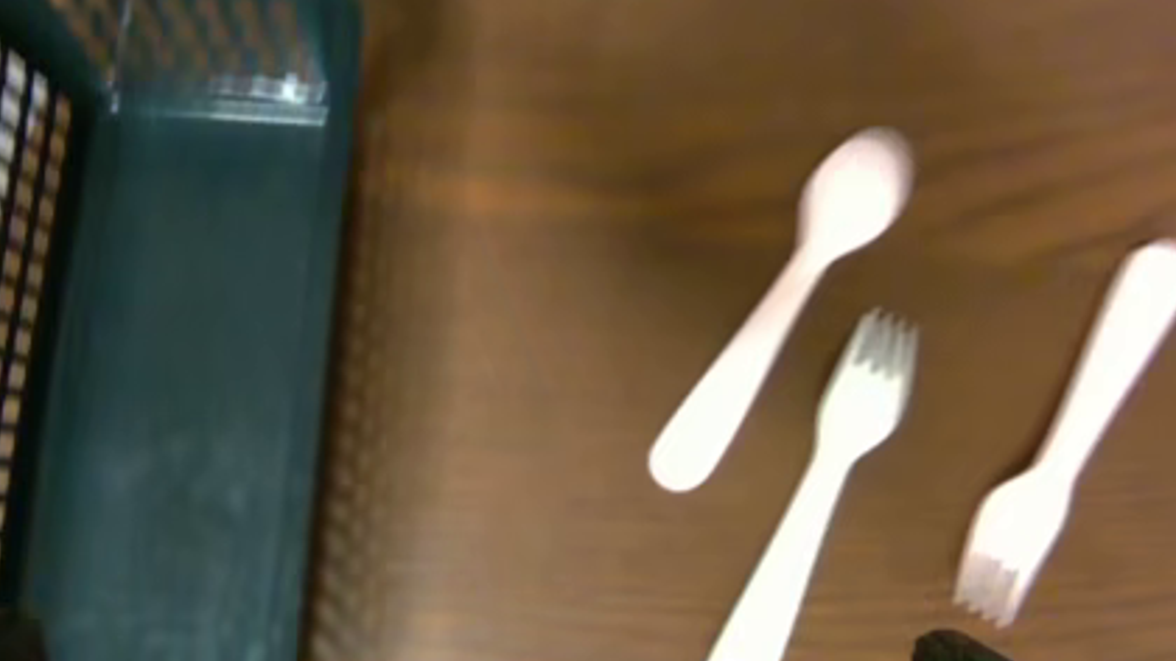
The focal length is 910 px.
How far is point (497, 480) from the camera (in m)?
0.334
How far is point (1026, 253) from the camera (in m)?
0.346
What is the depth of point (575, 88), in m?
0.359
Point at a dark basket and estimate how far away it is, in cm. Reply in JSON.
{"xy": [88, 435], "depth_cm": 33.5}
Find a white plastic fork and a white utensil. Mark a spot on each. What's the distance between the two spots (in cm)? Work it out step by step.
White plastic fork: pixel (1020, 516), depth ≈ 32.6 cm
White utensil: pixel (858, 183), depth ≈ 34.7 cm
Offset in the image plane ≈ 13.4 cm
Depth offset = 34.7 - 32.6 = 2.1 cm
Straight-line distance = √(offset in the image plane² + depth offset²) = √(13.4² + 2.1²) = 13.6 cm
